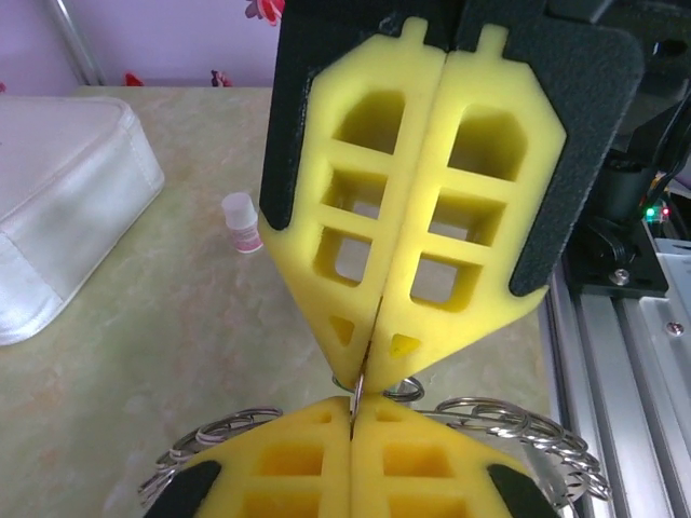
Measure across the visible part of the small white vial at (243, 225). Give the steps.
Real size ≈ 5.6 cm
Edges: (235, 193), (250, 252)
Size in pixels = √((250 − 235)² + (252 − 193)²) = 61 px
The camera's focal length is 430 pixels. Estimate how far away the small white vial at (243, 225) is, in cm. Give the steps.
Depth = focal length × real size / size in pixels = 430 × 5.6 / 61 = 39.5 cm
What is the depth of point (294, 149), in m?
0.074
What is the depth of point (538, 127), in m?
0.064
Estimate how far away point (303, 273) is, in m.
0.081
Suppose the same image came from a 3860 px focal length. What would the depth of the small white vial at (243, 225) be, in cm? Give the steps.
Depth = focal length × real size / size in pixels = 3860 × 5.6 / 61 = 354.4 cm
